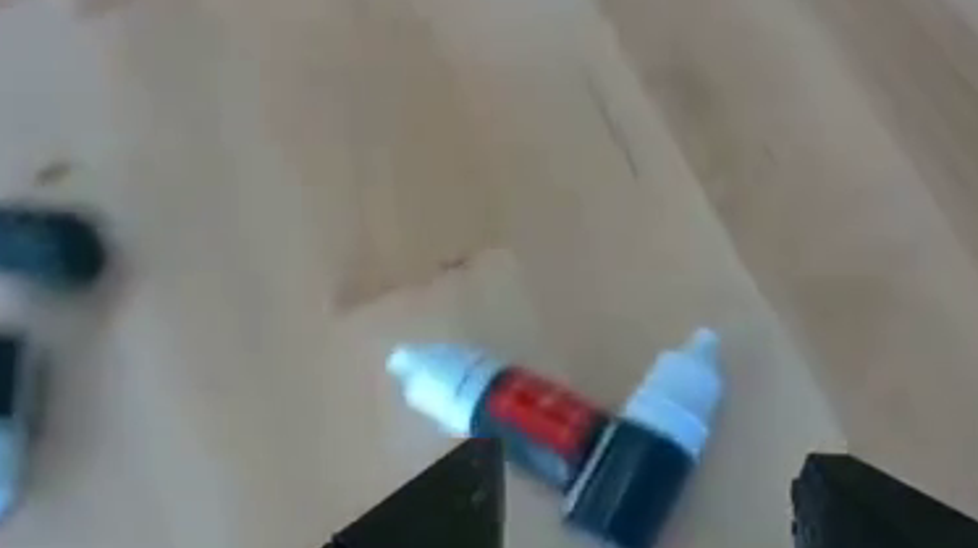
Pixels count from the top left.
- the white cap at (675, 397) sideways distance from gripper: 8mm right
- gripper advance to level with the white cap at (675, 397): 56mm
